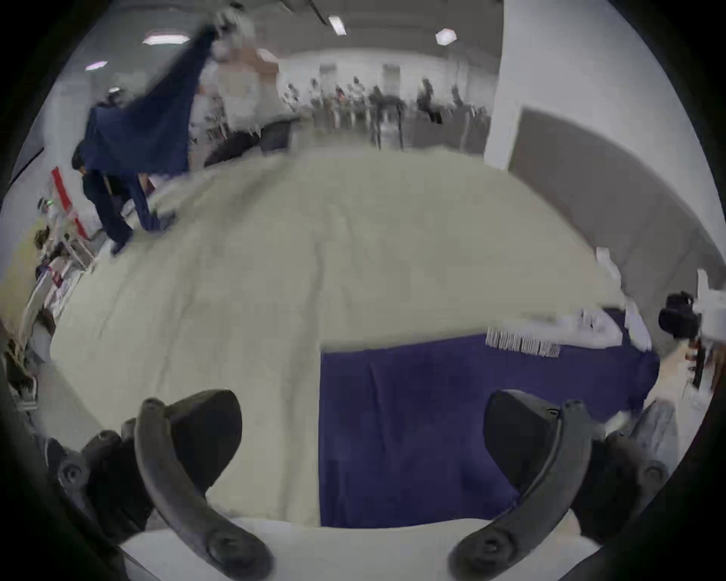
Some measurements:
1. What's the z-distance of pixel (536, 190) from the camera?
27.9 inches
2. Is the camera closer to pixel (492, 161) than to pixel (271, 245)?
No
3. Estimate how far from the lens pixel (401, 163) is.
26.7 inches
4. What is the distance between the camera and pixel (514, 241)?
16.1 inches
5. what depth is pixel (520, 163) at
30.6 inches
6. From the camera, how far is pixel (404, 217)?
16.7 inches
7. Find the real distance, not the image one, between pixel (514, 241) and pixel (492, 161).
49.9 inches
